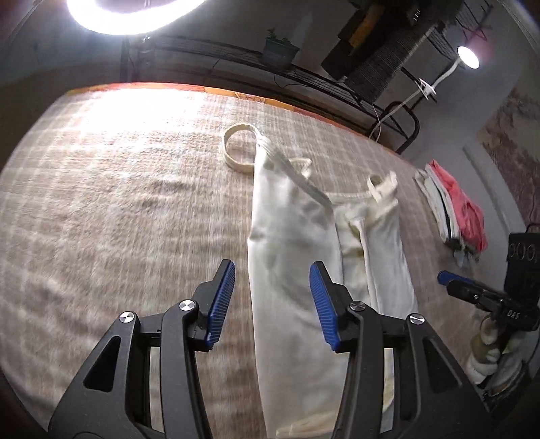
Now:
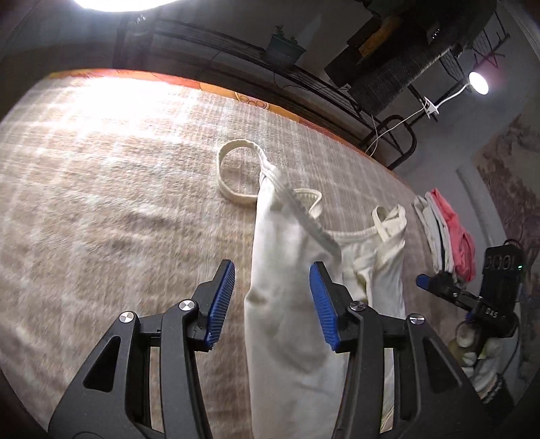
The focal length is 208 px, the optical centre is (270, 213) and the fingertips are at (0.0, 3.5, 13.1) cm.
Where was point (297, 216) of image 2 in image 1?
[287, 173]
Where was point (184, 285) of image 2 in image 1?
[199, 231]
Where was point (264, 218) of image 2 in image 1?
[260, 173]
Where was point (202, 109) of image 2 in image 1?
[208, 106]
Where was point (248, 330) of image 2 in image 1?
[251, 264]
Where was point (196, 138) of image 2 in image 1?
[205, 128]
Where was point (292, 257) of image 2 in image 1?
[283, 200]
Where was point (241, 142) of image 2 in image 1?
[241, 126]
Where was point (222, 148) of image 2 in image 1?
[226, 132]
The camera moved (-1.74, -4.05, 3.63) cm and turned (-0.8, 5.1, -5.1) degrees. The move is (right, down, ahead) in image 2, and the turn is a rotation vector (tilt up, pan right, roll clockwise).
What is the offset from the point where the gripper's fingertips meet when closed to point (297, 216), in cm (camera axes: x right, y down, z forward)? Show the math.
Same point in image 1: (287, 173)
Lens distortion: small
Without the rotation = (287, 173) rotated by (0.8, -5.1, 5.1) degrees = (272, 171)
Disparity in y = 171 - 216 = -45 px
Pixels from centre = 171 - 213 = -42 px
Depth = (focal length × move down - pixels from centre × move ahead) / disparity = (208 × (-4.05) - (-42) × 3.63) / (-45) = (-842.4 - (-152.46)) / (-45) = -689.94 / (-45) = 15.3 cm
Right of the camera = (x - centre x) × depth / focal length = (297 - 270) × 15.3 / 208 = 2.0 cm
Down from the camera = (y - centre y) × depth / focal length = (216 - 213) × 15.3 / 208 = 0.2 cm
From the fingertips = (right, down, depth) - fingertips = (2.0, 0.2, 15.3) - (0.0, 3.5, 13.1) = (2.0, -3.3, 2.2) cm
Between the fingers? no
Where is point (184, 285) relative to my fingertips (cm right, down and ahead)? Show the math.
Same point in image 1: (199, 231)
Lens distortion: too large to triangulate
Depth by eye ≈ 11.9 cm
Right of the camera ≈ -5.5 cm
Down from the camera ≈ 4.6 cm
From the fingertips = (right, down, depth) - fingertips = (-5.5, 4.6, 11.9) - (0.0, 3.5, 13.1) = (-5.5, 1.1, -1.2) cm
Between the fingers? no
